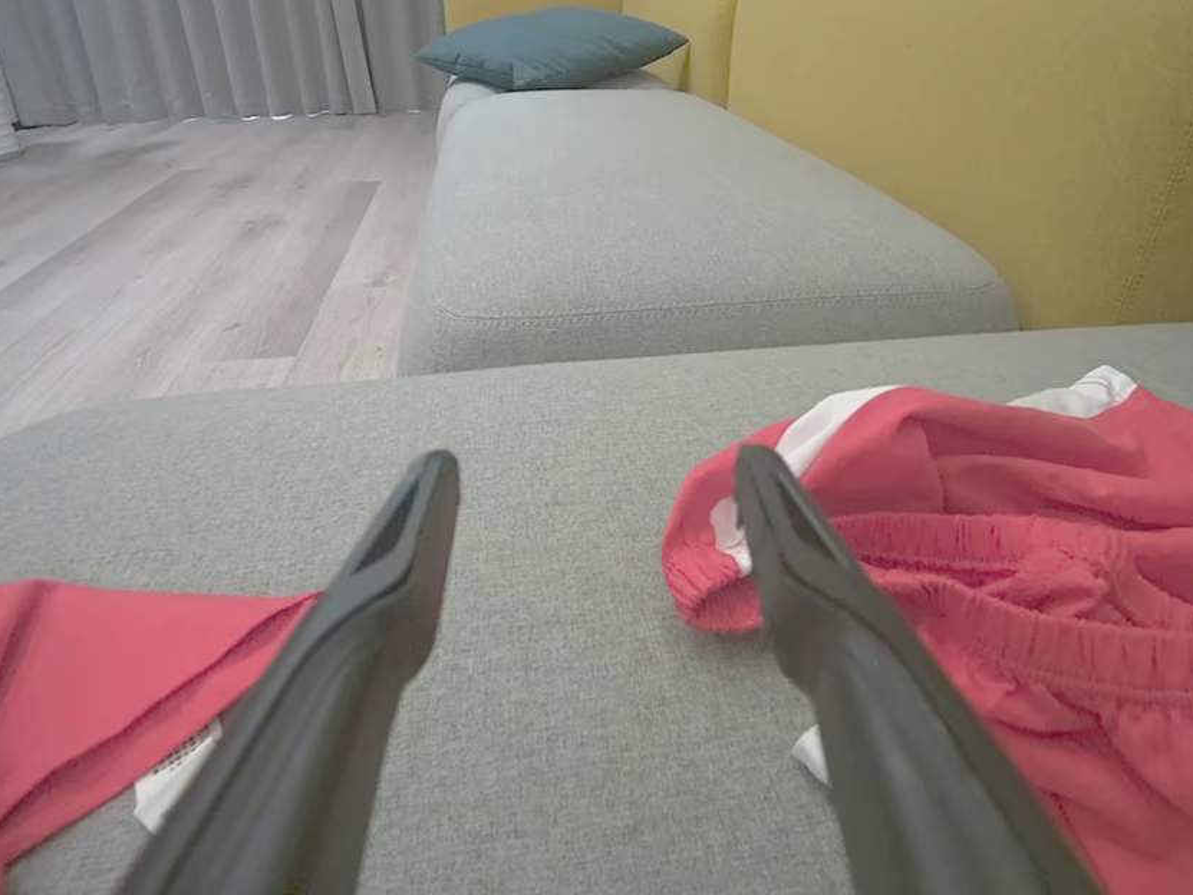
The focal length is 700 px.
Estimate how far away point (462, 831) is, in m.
0.180
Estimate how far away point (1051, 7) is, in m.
0.624
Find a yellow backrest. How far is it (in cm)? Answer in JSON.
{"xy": [1110, 78], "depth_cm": 56.6}
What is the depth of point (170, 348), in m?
1.251
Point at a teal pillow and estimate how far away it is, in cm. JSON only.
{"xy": [551, 43], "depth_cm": 153.9}
